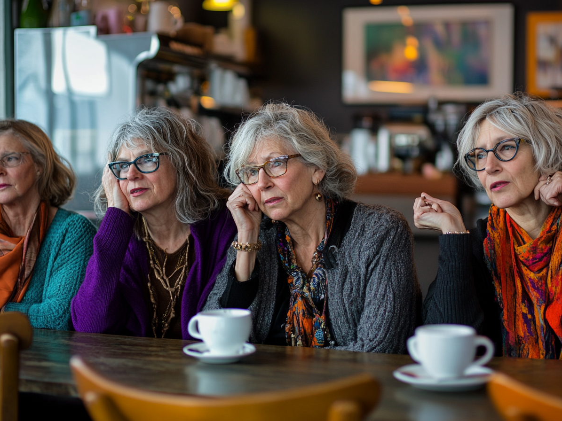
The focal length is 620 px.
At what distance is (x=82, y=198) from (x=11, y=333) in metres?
2.29

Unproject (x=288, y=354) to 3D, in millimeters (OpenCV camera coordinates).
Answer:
(17, 342, 1457)

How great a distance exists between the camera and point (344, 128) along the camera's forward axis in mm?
5763

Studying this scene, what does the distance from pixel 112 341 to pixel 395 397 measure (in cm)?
81

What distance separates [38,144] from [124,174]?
48 cm

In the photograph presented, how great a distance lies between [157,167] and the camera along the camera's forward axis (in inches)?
80.5

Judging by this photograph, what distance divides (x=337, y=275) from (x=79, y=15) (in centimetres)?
240

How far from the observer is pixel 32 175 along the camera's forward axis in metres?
2.27

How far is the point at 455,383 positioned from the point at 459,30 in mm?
4962

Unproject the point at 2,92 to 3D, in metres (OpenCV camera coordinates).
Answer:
(-1.49, -0.63, 3.30)

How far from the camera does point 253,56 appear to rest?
18.1 feet

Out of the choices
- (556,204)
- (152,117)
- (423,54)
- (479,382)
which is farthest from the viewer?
(423,54)

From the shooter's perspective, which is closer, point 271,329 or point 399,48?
point 271,329

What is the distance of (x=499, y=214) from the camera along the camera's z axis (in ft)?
6.25

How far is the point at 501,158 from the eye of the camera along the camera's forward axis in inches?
71.9

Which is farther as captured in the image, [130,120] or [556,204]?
[130,120]

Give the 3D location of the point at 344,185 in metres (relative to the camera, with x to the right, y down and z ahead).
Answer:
(0.21, -0.08, 2.02)

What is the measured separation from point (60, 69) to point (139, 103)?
0.50 m

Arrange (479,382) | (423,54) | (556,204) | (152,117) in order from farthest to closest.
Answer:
(423,54) > (152,117) > (556,204) > (479,382)

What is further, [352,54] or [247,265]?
[352,54]

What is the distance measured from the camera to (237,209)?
76.2 inches

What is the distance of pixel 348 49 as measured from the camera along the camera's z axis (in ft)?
18.8

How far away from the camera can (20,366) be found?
1374mm
